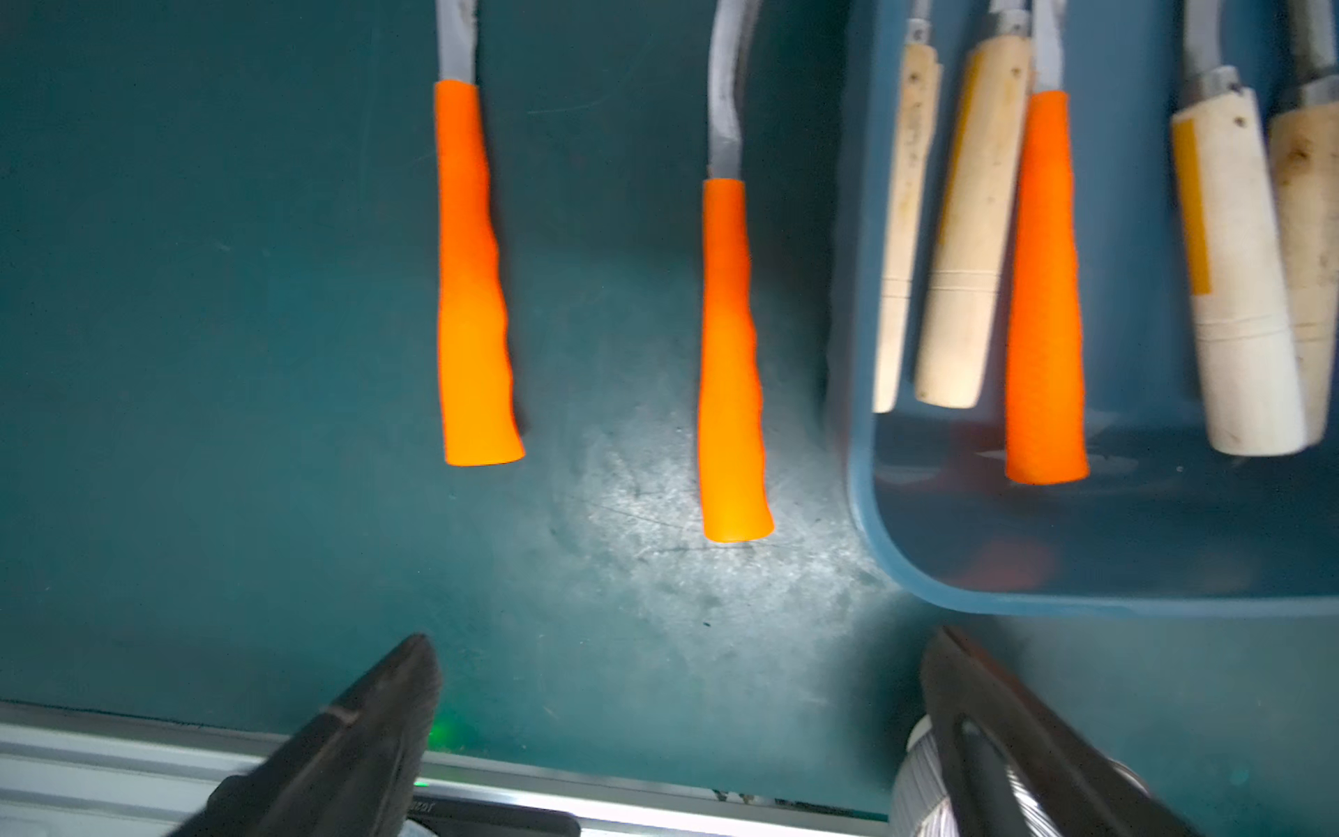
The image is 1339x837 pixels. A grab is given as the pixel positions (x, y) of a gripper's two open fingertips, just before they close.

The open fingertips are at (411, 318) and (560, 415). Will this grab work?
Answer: Yes

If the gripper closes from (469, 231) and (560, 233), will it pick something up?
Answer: No

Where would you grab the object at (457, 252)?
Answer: [[423, 281], [527, 271]]

